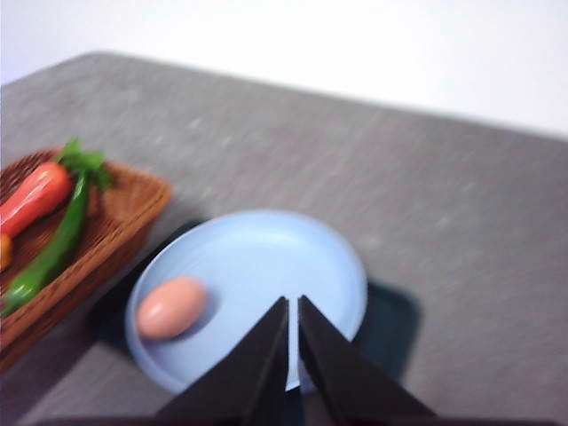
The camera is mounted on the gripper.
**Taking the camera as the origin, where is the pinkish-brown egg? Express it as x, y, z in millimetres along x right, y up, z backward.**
(-93, -75, -320)

